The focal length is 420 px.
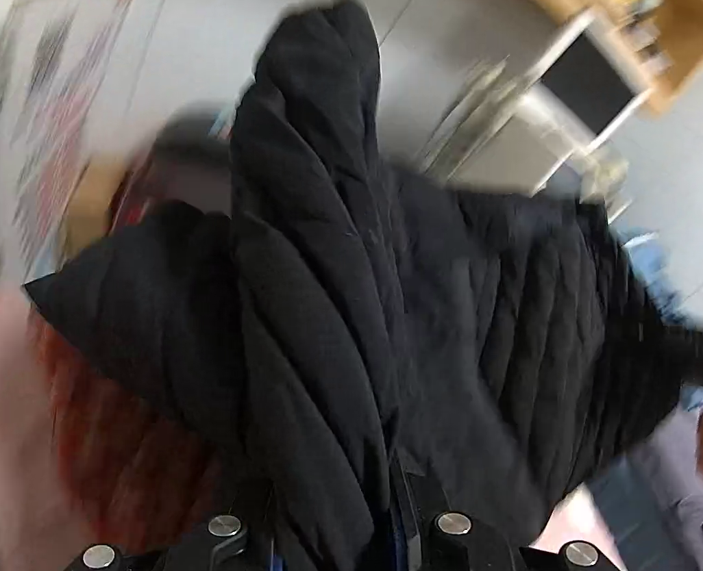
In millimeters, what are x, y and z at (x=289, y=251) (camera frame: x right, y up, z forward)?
(-16, 9, 107)

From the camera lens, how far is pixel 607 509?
873mm

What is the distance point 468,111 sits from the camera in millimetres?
853

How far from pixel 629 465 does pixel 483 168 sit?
2.780 feet

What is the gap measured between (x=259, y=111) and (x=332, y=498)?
108mm

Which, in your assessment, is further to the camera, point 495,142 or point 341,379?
point 495,142

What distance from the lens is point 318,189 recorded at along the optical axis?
4.57 inches

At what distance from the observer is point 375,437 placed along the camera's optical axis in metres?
0.103

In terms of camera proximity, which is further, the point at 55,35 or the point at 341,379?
the point at 55,35

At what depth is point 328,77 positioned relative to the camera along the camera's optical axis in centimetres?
12.8

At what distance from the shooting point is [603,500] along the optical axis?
0.892 m

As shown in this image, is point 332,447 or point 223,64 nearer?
point 332,447

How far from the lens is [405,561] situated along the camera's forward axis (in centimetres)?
7.0

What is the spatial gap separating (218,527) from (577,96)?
1045mm

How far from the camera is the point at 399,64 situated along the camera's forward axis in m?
1.033

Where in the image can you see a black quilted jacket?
[412, 314]

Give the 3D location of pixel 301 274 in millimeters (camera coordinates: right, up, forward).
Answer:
(-13, 3, 105)

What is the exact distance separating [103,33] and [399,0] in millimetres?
706
